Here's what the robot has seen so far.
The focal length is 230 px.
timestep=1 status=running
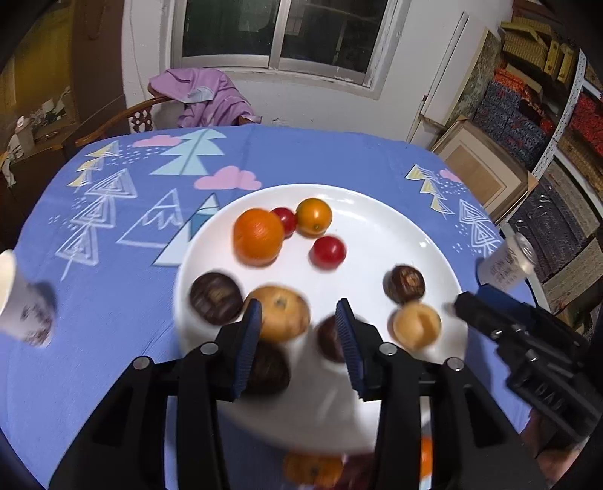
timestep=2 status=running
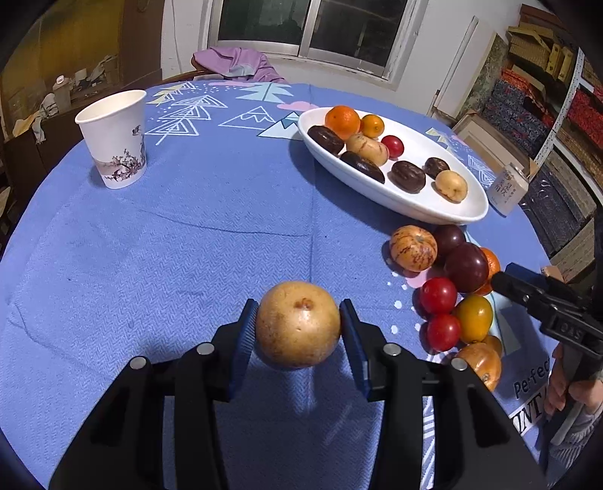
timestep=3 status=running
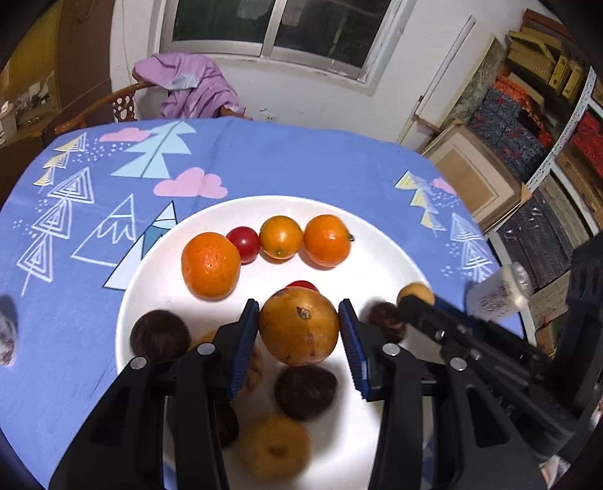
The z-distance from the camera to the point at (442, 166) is 42.1 inches.
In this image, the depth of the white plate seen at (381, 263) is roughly 8.6 inches.
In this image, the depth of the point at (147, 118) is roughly 34.8 inches.
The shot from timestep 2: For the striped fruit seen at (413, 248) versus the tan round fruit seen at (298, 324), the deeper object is the striped fruit.
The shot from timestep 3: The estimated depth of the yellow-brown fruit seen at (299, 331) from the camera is 4.2 inches.
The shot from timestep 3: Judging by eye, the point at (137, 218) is 7.7 inches from the camera.
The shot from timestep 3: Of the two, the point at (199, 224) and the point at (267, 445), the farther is the point at (199, 224).
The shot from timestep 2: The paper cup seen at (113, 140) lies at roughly 5.3 inches from the camera.
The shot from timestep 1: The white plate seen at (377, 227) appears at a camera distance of 10.1 inches.
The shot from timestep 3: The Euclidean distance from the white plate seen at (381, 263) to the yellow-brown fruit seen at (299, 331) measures 5.6 inches.
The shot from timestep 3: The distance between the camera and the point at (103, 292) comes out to 5.8 inches.
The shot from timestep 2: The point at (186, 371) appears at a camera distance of 2.4 inches.
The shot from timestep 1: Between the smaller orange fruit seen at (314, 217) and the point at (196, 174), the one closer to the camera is the smaller orange fruit seen at (314, 217).
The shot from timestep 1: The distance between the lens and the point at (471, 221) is 13.6 inches.
